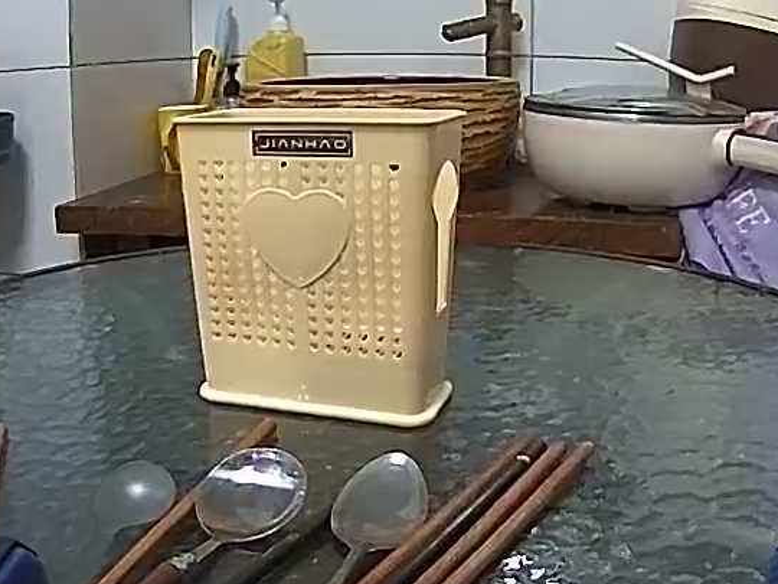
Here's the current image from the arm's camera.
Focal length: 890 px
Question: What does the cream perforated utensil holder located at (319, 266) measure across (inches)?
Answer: 5.4 in

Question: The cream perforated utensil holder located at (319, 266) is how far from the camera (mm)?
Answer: Its depth is about 444 mm.

